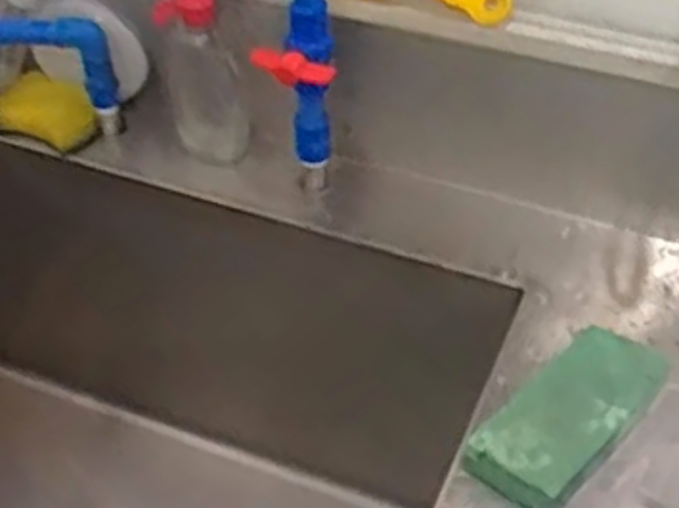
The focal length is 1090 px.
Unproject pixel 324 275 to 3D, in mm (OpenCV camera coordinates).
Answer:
(-19, 26, 1307)

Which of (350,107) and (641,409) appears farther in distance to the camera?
(350,107)

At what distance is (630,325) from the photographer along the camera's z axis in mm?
834

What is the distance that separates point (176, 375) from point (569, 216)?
0.651m

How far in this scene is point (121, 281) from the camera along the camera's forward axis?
1248 mm

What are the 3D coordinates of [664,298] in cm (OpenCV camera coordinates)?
(24.6, 3.4, 83.8)

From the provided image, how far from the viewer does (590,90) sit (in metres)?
0.830

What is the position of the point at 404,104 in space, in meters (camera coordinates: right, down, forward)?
(0.053, -0.124, 0.907)

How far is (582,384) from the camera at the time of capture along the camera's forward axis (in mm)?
747

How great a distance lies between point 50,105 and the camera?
3.253 ft

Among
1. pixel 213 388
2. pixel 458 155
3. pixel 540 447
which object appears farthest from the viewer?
pixel 213 388

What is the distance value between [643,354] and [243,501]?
526 mm

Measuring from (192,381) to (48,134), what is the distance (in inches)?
19.49

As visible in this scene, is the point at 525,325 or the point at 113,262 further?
the point at 113,262

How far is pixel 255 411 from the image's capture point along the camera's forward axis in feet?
4.733

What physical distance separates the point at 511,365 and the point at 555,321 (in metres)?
0.054

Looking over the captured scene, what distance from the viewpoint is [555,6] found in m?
0.863

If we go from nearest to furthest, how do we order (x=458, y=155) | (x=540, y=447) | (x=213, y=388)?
(x=540, y=447)
(x=458, y=155)
(x=213, y=388)

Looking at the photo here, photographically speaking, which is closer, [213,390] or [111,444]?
[111,444]

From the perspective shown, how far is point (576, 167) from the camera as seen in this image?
87.3 centimetres

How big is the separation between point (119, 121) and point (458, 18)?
310 mm

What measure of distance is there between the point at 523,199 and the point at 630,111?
122mm

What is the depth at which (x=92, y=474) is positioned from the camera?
1.178 m
